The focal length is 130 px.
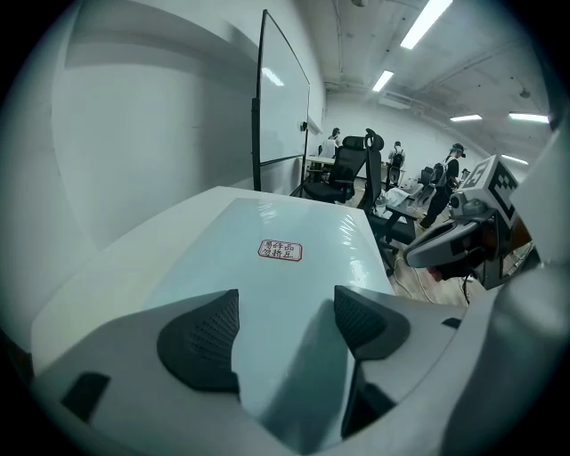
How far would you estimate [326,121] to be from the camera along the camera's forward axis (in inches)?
143.65

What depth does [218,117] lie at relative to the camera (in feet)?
1.971

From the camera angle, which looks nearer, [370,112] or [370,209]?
[370,209]

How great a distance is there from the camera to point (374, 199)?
1009 mm

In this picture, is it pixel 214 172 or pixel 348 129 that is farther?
pixel 348 129

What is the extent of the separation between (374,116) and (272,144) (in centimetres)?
478.0

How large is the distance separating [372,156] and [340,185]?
67.0 cm

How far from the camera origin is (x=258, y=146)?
0.592 meters

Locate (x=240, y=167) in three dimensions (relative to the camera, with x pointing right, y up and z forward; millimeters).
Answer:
(-347, 442, 936)

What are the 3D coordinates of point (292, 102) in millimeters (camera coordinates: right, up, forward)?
(51, 961, 822)

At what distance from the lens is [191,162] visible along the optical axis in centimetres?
55.8

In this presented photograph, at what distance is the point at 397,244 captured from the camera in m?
1.332

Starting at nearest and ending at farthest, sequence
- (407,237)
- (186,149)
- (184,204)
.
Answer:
(184,204), (186,149), (407,237)

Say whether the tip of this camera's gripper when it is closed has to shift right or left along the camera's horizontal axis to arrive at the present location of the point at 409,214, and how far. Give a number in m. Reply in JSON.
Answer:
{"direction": "right", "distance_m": 0.845}

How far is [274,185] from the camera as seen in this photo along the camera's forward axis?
62.71 inches

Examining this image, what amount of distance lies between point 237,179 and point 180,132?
529mm

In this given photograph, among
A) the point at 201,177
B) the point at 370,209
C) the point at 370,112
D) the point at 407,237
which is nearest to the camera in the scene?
the point at 201,177

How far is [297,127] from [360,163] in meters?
0.853

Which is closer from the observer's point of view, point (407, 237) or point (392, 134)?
point (407, 237)

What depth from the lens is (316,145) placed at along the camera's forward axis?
356.2 centimetres

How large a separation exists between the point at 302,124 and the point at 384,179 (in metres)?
3.606

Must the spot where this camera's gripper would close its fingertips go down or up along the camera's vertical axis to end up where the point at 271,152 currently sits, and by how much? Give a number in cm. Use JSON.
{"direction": "up", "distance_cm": 48.8}

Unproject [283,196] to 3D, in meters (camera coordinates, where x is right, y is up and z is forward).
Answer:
(-0.009, 0.110, 0.480)

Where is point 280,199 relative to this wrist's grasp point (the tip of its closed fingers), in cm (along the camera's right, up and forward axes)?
(-2.5, 14.7, 34.2)

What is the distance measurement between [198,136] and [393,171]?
432.4 centimetres

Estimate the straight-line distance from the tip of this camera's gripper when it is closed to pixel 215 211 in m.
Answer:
0.347

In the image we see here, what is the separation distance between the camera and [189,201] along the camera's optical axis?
40.9 cm
